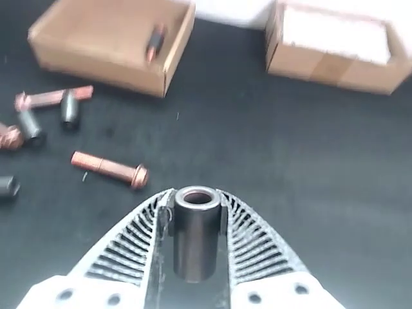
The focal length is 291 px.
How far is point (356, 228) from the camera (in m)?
0.302
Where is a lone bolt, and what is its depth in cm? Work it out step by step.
Pixel: (110, 168)
Edge pixels: (71, 161), (147, 178)
Size in the image = sqrt((147 - 71)**2 + (178 - 161)**2) = 78 px
Real size ~ 8.0 cm
Distance = focal length * real size / size in the image = 291 * 8.0 / 78 = 29.8 cm
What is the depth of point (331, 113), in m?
0.394
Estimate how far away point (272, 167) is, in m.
0.334
